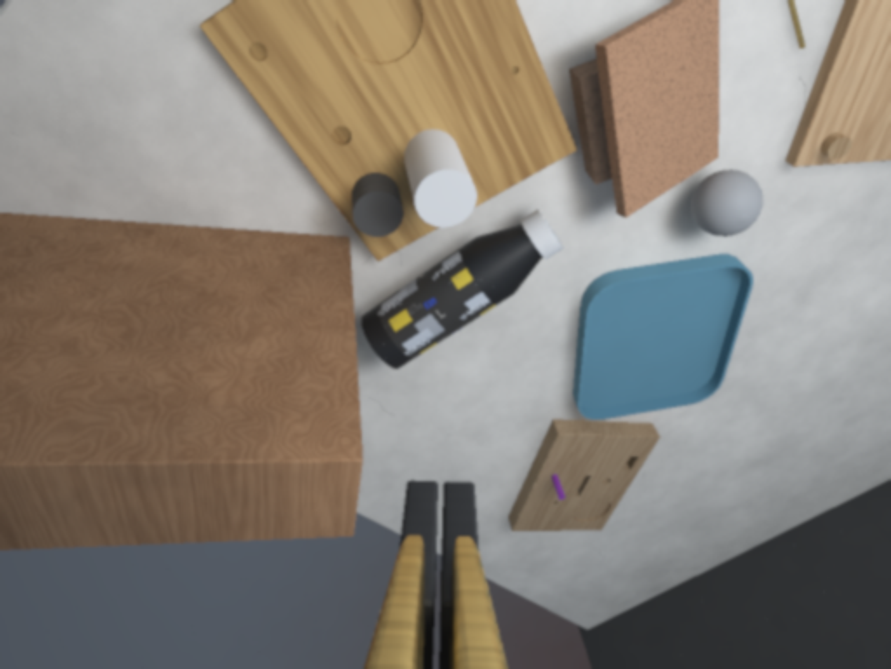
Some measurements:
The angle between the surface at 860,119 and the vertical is 90 degrees.
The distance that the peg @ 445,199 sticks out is 2 inches.
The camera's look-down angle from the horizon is 50 degrees.
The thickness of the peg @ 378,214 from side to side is 1 inch.
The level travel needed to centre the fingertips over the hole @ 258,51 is 2 inches.
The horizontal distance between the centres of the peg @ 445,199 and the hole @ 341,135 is 2 inches.
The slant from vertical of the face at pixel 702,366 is 90 degrees.
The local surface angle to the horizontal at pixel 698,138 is 22 degrees.
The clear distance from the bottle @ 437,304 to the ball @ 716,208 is 4 inches.
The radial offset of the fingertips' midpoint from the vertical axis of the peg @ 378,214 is 3 inches.
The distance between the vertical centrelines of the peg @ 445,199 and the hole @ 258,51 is 4 inches.
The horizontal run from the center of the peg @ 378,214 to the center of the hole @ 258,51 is 4 inches.
